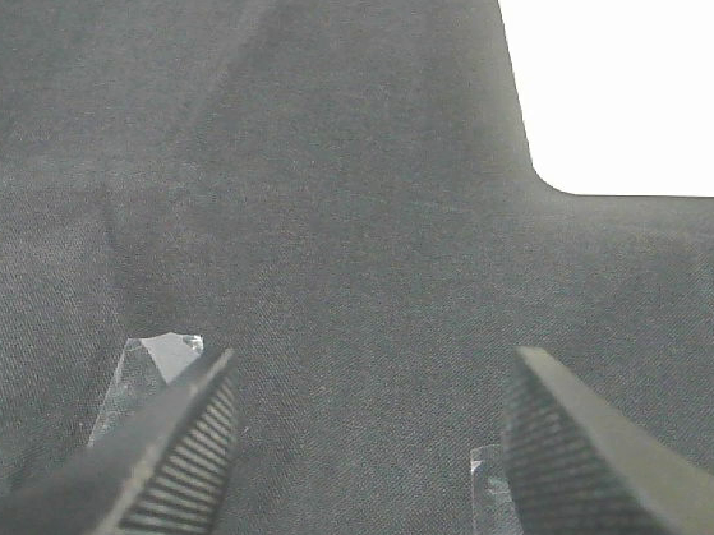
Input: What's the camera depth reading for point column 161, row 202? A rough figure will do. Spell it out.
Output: Forty-six centimetres.
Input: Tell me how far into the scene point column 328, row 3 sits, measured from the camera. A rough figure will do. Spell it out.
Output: Sixty-two centimetres.
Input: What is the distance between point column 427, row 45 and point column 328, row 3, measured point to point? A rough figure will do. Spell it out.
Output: Twelve centimetres.
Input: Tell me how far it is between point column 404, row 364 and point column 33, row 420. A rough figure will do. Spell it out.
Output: Twenty-one centimetres.
